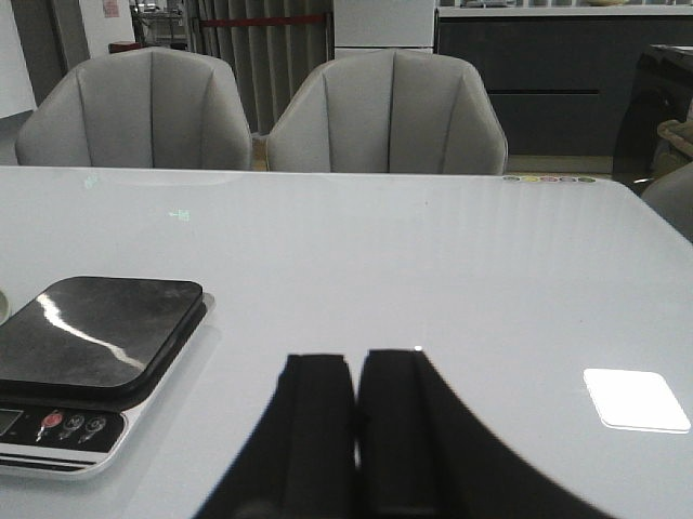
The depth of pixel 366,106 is 114.0 centimetres.
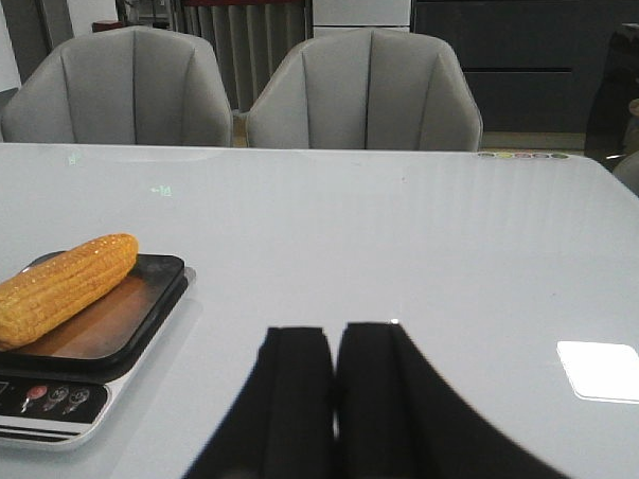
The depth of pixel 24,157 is 86.6 centimetres.
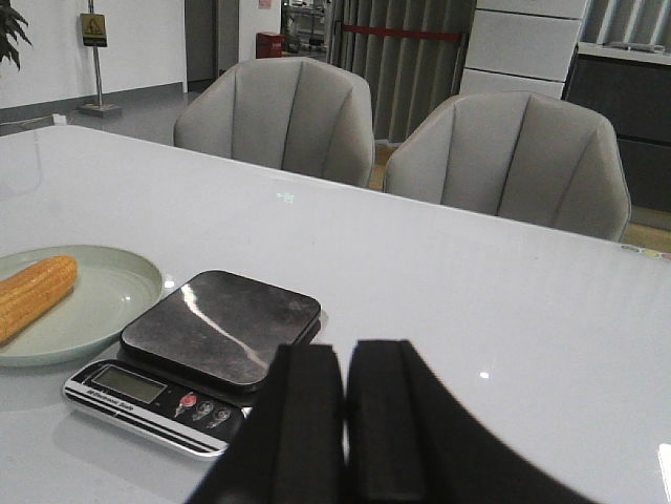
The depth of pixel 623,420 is 45.4 centimetres.
